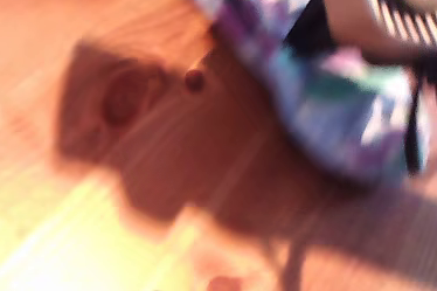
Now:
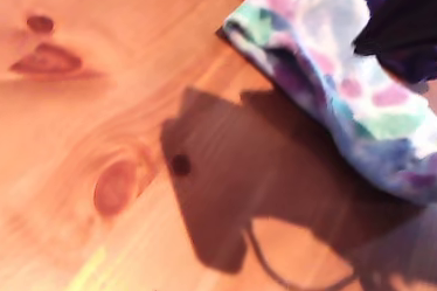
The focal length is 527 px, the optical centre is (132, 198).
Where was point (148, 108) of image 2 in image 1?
[165, 17]
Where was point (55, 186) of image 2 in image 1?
[61, 90]
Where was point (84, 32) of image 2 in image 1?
out of view
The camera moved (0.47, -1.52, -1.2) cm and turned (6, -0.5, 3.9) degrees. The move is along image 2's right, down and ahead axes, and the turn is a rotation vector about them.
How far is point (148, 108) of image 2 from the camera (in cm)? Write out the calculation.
Same point in image 1: (165, 17)
Lens distortion: small
Without the rotation = (165, 17) rotated by (-6, 0.5, -3.9) degrees = (158, 75)
Disparity in y = 75 - 108 = -33 px
Pixels from centre = 75 - 198 = -123 px
Depth = (focal length × move down - pixels from centre × move ahead) / disparity = (527 × (-1.52) - (-123) × (-1.2)) / (-33) = (-801.04 - 147.6) / (-33) = -948.64 / (-33) = 28.7 cm
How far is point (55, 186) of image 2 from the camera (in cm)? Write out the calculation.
Same point in image 1: (61, 90)
Lens distortion: small
Without the rotation = (61, 90) rotated by (-6, 0.5, -3.9) degrees = (62, 151)
Disparity in y = 151 - 186 = -35 px
Pixels from centre = 151 - 198 = -47 px
Depth = (focal length × move down - pixels from centre × move ahead) / disparity = (527 × (-1.52) - (-47) × (-1.2)) / (-35) = (-801.04 - 56.4) / (-35) = -857.44 / (-35) = 24.5 cm
